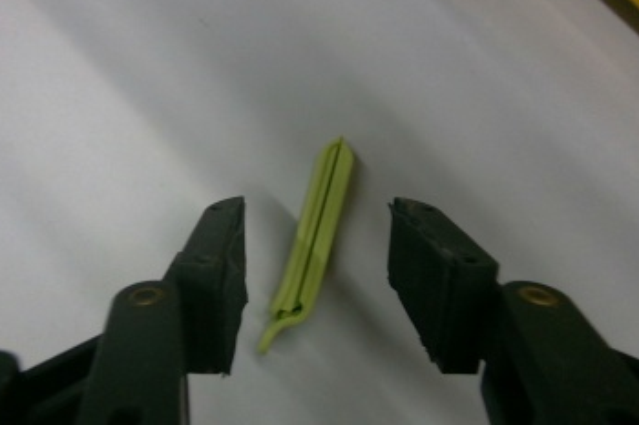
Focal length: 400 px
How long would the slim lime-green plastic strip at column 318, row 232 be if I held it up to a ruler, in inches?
approximately 2.2 in

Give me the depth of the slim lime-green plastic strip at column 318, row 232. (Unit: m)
approximately 0.115 m

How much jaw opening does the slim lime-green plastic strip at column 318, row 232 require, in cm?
approximately 1.1 cm

